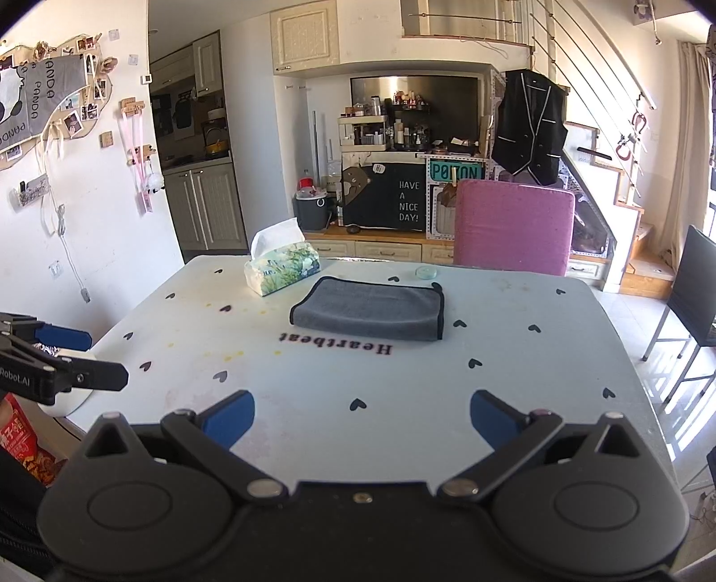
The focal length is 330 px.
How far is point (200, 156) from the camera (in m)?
2.484
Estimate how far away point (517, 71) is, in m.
1.447
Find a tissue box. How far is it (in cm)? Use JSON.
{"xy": [277, 269], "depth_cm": 76.9}
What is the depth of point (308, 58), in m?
1.698
